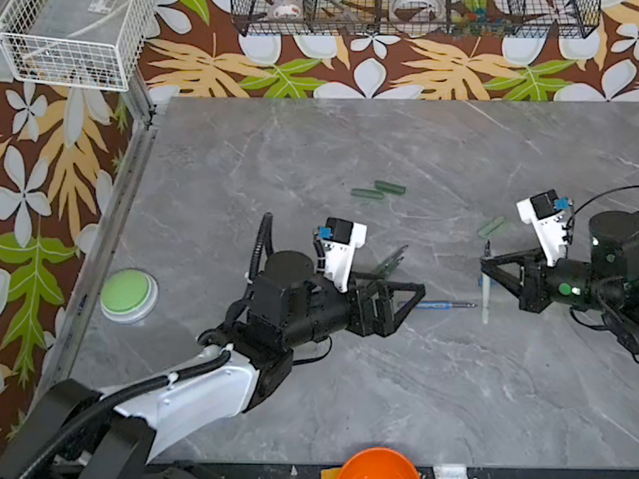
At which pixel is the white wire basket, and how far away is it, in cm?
(77, 6), 87.1 cm
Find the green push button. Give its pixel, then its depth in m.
(127, 295), 0.957 m
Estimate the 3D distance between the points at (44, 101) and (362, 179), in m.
0.532
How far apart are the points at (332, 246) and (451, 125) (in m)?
0.518
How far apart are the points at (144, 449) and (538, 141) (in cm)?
90.6
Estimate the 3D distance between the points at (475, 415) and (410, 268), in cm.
25.4
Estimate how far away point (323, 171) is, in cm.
113.3
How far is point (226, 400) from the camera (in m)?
0.596
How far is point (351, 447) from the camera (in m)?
0.825
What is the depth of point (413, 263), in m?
1.010
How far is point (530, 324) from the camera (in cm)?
94.0
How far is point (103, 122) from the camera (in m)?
1.129
